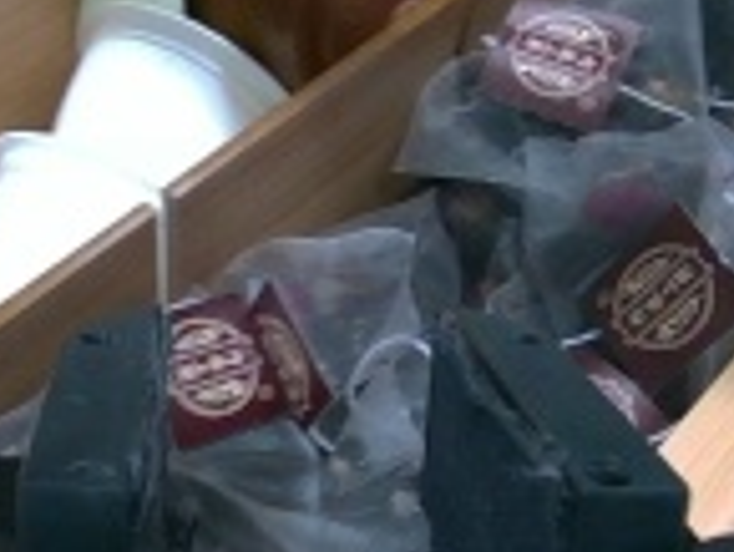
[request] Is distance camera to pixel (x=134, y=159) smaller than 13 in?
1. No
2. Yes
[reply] 2.
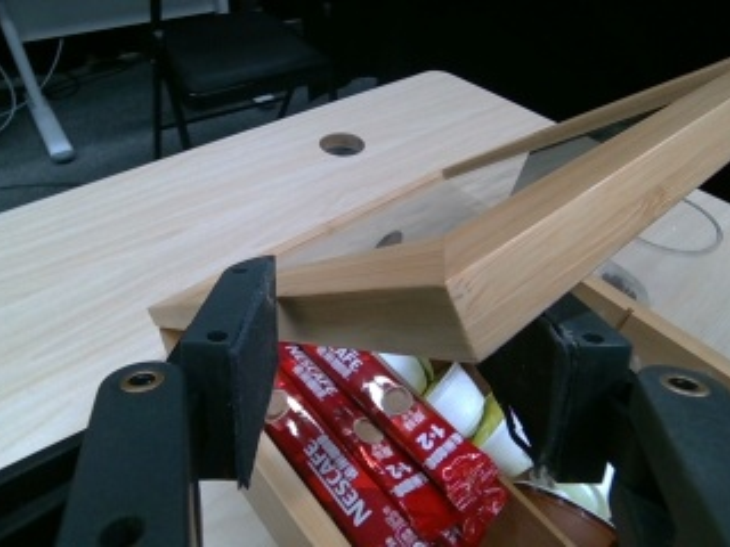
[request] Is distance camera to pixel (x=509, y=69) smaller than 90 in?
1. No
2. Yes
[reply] 2.
